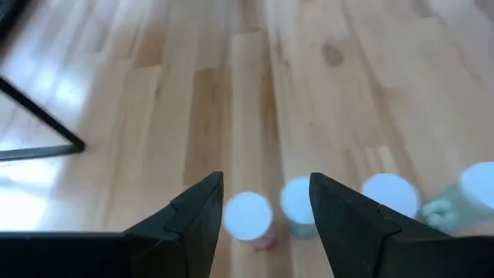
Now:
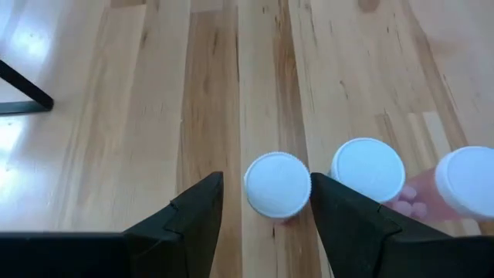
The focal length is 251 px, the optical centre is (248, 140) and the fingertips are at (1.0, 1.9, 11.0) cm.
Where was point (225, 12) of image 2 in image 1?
[221, 70]
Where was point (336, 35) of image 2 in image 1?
[309, 85]
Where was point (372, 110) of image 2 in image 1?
[337, 146]
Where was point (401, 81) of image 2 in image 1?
[361, 121]
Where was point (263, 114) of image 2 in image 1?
[250, 152]
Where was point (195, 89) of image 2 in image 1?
[197, 132]
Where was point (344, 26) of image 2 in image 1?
[316, 78]
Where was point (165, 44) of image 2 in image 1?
[174, 96]
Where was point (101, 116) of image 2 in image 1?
[123, 156]
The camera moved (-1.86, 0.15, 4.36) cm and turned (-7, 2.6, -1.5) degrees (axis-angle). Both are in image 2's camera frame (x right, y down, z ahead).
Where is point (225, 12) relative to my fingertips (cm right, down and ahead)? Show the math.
In image 1: (221, 70)
Lens distortion: small
Without the rotation = (221, 70) rotated by (7, -2.6, 1.5) degrees = (210, 34)
Parallax in y = 34 - 12 = 22 px
Pixels from centre = 34 - 140 = -106 px
Depth = (focal length · move down - pixels from centre · move ahead) / parallax = (251 · 0.15 - (-106) · 4.36) / 22 = (37.65 - (-462.16)) / 22 = 499.81 / 22 = 22.7 cm
Right of the camera ≈ -2.2 cm
Down from the camera ≈ -11.7 cm
Offset = (right, down, depth) - fingertips = (-2.2, -11.7, 22.7) - (1.0, 1.9, 11.0) = (-3.2, -13.6, 11.7) cm
Is that point where the fingertips would close? no
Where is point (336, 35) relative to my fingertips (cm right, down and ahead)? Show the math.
In image 1: (309, 85)
Lens distortion: small
Without the rotation = (309, 85) rotated by (7, -2.6, 1.5) degrees = (301, 54)
Parallax in x = 301 - 336 = -35 px
Pixels from centre = 301 - 248 = 53 px
Depth = (focal length · move right - pixels from centre · move ahead) / parallax = (251 · (-1.86) - 53 · 4.36) / (-35) = (-466.86 - 231.08) / (-35) = -697.94 / (-35) = 19.9 cm
Right of the camera ≈ 7.1 cm
Down from the camera ≈ -8.5 cm
Offset = (right, down, depth) - fingertips = (7.1, -8.5, 19.9) - (1.0, 1.9, 11.0) = (6.1, -10.4, 8.9) cm
Is that point where the fingertips would close? no
